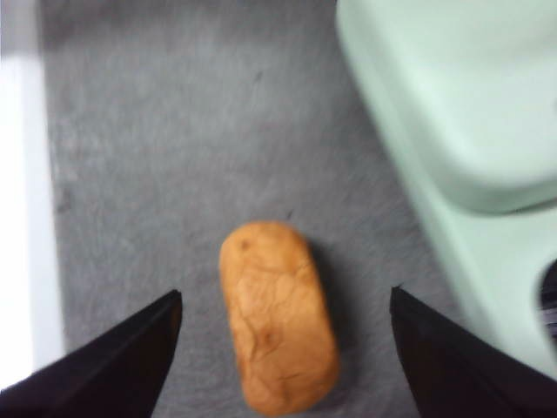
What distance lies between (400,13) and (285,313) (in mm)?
145

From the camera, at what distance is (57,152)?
0.867ft

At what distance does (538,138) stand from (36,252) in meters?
0.268

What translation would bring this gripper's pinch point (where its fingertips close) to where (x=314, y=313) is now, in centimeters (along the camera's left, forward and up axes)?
(-1.2, 4.5, -1.6)

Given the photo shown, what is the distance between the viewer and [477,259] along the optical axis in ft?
0.546

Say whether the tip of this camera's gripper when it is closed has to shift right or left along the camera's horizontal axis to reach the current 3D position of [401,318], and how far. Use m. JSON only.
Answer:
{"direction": "right", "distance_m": 0.031}

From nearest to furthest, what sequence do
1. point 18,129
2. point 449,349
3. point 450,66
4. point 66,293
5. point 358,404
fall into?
point 449,349, point 450,66, point 358,404, point 66,293, point 18,129

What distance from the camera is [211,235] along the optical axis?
23.5cm

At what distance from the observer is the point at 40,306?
0.226m

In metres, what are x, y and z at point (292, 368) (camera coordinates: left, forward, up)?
(-0.003, 0.161, -0.066)

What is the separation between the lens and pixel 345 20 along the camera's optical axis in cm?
23.1

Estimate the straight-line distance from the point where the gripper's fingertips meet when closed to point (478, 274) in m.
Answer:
0.090

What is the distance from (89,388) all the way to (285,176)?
0.185 m

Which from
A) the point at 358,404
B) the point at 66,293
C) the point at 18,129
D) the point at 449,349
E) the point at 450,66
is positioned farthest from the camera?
the point at 18,129

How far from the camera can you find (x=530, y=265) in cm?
16.3

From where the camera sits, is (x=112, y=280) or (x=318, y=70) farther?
(x=318, y=70)

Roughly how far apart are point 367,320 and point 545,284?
8.6 cm

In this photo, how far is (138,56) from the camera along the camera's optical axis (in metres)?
0.293

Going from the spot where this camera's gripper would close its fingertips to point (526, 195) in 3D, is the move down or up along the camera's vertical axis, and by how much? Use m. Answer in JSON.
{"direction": "up", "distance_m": 0.035}

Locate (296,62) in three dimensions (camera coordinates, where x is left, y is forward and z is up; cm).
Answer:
(-0.8, 28.2, 10.4)

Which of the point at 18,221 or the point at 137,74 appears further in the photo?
the point at 137,74

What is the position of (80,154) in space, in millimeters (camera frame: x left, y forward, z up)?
(137, 263, 36)

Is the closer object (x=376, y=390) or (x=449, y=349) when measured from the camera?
(x=449, y=349)

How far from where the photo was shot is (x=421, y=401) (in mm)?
101

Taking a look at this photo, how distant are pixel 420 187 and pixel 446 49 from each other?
0.203 ft

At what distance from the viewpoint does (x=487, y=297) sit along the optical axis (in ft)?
0.529

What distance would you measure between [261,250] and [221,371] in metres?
0.076
